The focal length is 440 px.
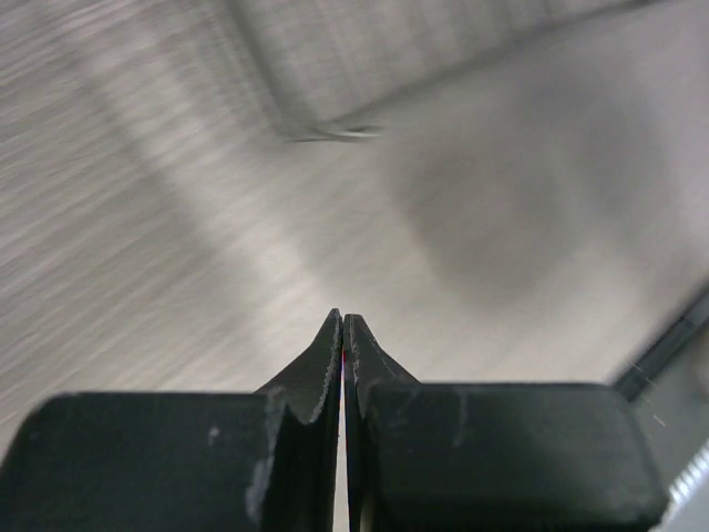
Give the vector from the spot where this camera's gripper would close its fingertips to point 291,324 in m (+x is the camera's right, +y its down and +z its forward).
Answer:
(-0.034, 0.015, 0.110)

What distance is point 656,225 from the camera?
365 mm

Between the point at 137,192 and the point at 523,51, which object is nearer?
the point at 137,192

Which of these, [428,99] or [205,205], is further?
[428,99]

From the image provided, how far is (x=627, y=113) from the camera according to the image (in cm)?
34.3

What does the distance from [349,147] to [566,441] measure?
9.71 inches

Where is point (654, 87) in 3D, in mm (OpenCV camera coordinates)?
(244, -148, 351)

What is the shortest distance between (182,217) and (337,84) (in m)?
0.118

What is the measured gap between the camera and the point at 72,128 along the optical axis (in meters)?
0.211

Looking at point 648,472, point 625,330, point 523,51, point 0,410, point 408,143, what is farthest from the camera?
point 625,330

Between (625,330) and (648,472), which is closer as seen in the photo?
(648,472)

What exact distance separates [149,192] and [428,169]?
167 mm

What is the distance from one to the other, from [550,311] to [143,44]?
12.45 inches

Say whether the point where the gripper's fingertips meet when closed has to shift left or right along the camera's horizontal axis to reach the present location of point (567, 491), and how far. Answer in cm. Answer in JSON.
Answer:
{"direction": "right", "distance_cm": 1.8}

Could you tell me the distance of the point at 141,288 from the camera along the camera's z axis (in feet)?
0.749

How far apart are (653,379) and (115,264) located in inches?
16.92

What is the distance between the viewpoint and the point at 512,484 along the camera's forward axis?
0.031 m

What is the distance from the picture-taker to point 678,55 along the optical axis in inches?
14.10

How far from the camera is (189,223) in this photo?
9.22 inches

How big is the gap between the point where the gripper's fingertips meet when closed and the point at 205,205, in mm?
128

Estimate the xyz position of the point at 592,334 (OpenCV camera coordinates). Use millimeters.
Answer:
(191, 53, 349)

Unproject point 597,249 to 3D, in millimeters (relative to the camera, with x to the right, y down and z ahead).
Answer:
(193, -15, 343)

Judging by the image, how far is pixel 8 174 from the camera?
20.4cm

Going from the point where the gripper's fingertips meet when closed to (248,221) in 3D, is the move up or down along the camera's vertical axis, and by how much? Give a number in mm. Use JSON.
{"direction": "up", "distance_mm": 45}

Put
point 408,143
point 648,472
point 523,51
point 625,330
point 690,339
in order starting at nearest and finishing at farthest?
point 648,472, point 408,143, point 523,51, point 625,330, point 690,339

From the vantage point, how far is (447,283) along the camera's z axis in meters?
0.296

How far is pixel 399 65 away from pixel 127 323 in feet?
0.714
